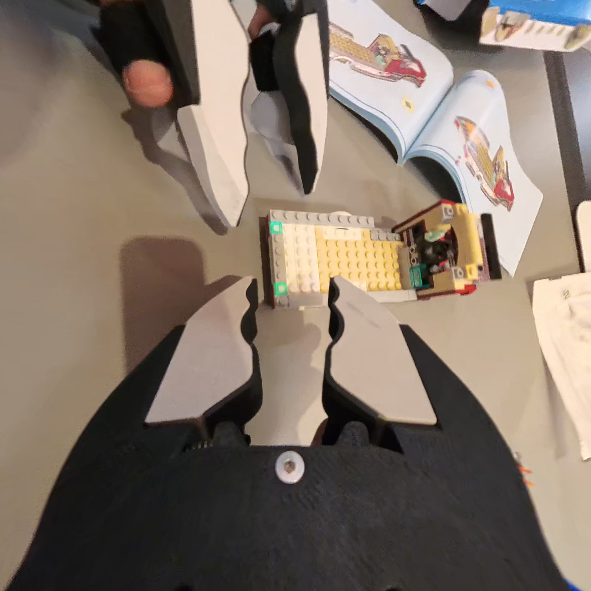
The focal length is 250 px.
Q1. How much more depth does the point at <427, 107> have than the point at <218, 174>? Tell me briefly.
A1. Just about 12.0 cm.

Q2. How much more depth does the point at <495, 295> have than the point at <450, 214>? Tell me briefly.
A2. Just about 9.9 cm.

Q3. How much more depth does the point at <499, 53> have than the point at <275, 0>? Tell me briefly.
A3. Just about 19.3 cm.

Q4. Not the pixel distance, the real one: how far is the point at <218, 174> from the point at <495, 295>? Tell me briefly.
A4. Best guess: 28.7 cm.

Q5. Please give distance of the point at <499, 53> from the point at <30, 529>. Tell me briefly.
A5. About 60.6 cm, straight-line.

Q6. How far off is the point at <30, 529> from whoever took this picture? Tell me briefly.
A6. I'd say 12.6 cm.

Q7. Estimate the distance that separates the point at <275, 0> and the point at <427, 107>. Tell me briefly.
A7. It's about 18.4 cm.

